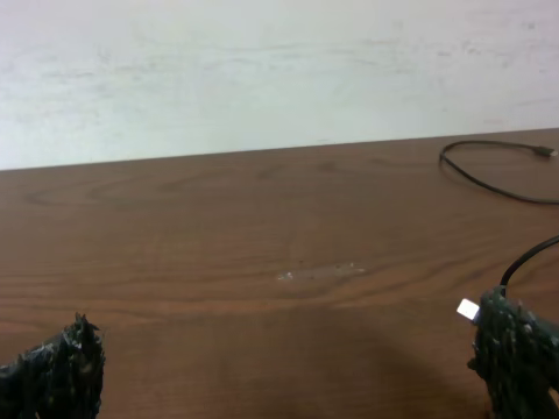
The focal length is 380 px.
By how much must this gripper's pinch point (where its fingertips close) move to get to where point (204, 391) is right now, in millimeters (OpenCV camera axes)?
(-52, 94, 170)

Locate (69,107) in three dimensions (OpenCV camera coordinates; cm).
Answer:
(-31.7, -15.4, 56.1)

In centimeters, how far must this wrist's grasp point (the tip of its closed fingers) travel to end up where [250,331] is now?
22.3

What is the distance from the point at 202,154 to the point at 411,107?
0.34m

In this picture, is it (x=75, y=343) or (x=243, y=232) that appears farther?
(x=243, y=232)

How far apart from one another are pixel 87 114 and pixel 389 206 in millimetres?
460

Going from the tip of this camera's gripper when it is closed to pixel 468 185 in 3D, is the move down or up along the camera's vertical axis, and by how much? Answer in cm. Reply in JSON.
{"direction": "up", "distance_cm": 6.5}

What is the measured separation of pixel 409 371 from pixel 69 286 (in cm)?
31.4

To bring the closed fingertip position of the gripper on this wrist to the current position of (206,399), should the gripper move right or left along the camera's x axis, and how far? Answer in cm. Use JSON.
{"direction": "left", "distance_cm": 4.9}

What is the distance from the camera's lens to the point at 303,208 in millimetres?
462

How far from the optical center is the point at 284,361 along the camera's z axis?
28.3 cm

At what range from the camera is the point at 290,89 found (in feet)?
1.85

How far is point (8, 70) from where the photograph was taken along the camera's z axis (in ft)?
1.74

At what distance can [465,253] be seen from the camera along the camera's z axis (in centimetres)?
37.7

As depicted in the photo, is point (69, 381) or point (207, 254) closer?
point (69, 381)

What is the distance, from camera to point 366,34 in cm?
52.9

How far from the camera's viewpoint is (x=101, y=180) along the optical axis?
0.55 meters

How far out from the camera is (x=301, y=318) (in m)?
0.32

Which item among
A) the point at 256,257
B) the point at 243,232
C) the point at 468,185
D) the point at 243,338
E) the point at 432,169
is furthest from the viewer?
the point at 432,169

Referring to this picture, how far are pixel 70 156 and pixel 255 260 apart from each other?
15.94 inches

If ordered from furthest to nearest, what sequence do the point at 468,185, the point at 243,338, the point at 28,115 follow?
the point at 28,115, the point at 468,185, the point at 243,338

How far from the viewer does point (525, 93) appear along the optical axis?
586 mm

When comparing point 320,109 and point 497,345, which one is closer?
point 497,345

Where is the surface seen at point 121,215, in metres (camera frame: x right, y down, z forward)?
(-0.198, 0.008, 0.470)

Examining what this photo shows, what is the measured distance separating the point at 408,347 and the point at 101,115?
0.53m

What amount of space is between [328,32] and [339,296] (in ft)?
1.24

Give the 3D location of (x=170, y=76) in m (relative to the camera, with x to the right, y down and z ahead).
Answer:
(-0.158, -0.194, 0.545)
